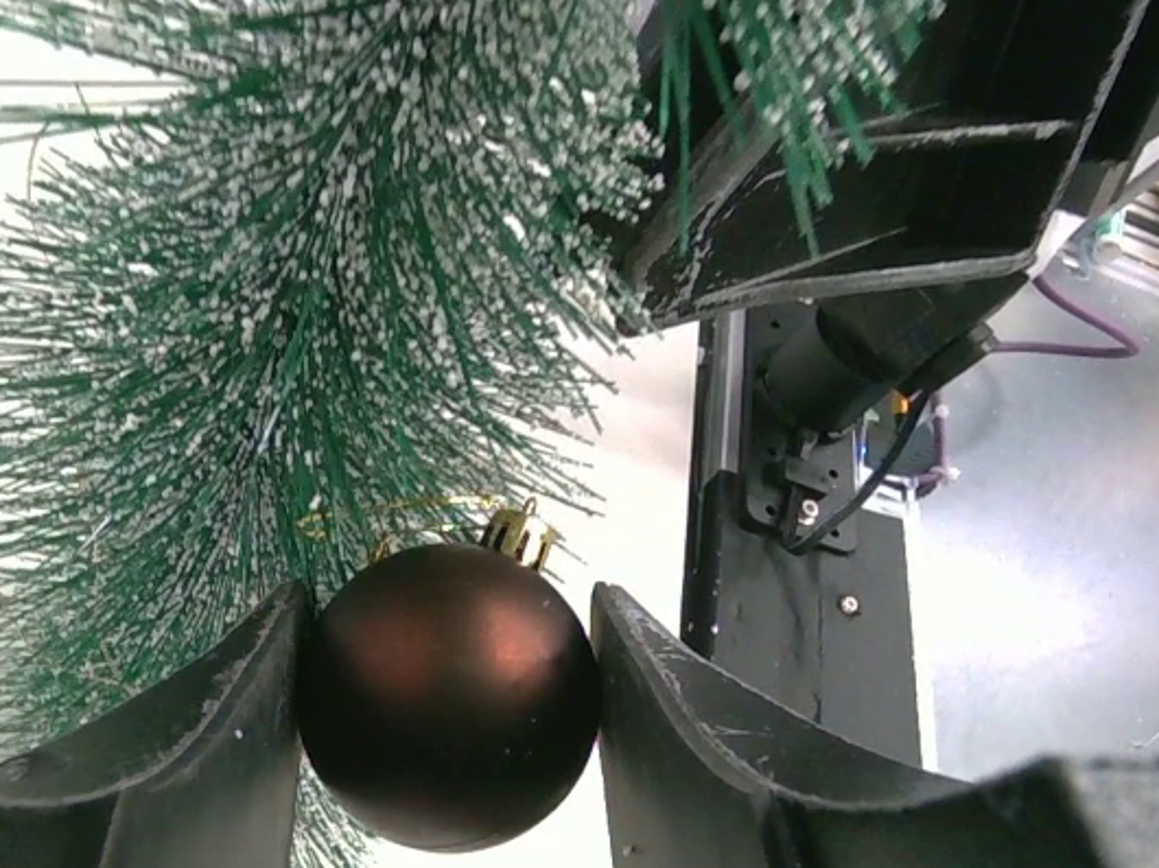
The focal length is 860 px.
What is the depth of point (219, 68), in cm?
9.7
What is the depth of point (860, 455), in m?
0.51
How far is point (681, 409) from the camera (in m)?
0.50
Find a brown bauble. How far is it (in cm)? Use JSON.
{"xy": [449, 687], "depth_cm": 11.9}
